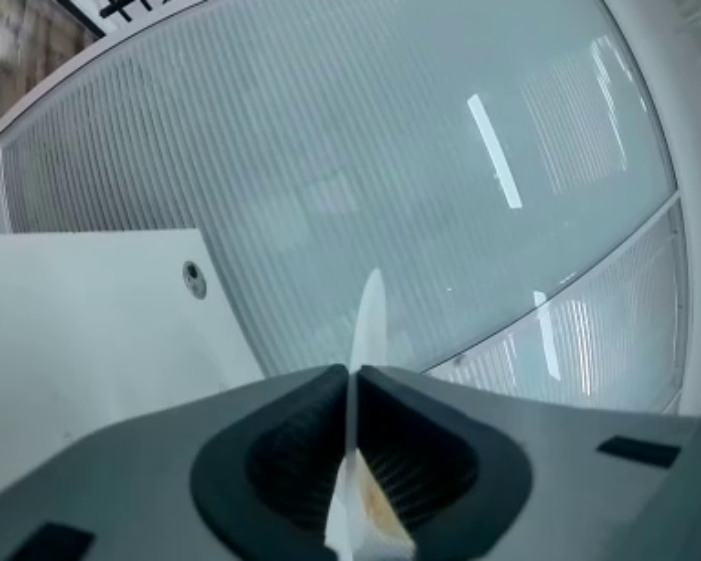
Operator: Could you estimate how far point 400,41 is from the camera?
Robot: roughly 49.4 centimeters
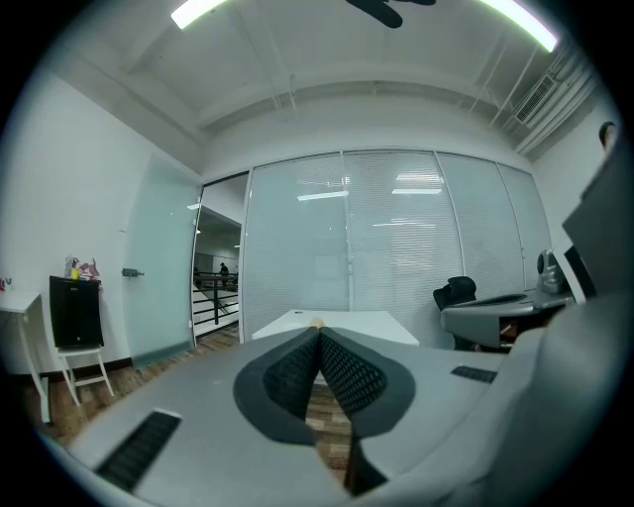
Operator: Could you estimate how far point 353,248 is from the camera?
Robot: roughly 127.0 centimeters
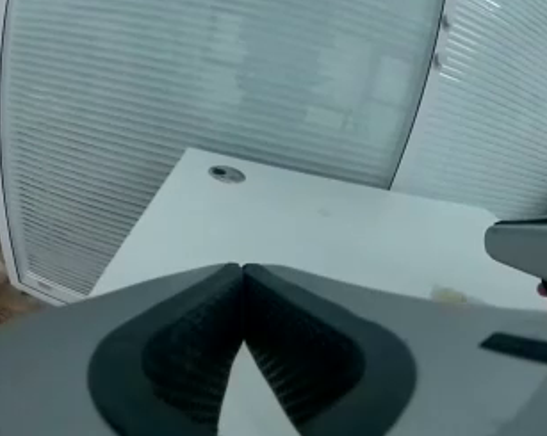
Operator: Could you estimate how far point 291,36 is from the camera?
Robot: roughly 45.7 centimeters
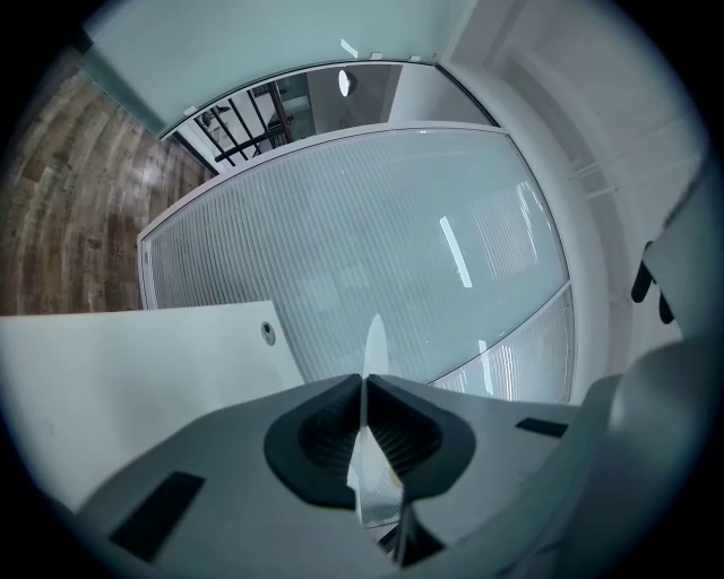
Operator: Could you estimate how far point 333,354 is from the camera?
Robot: roughly 54.8 centimeters
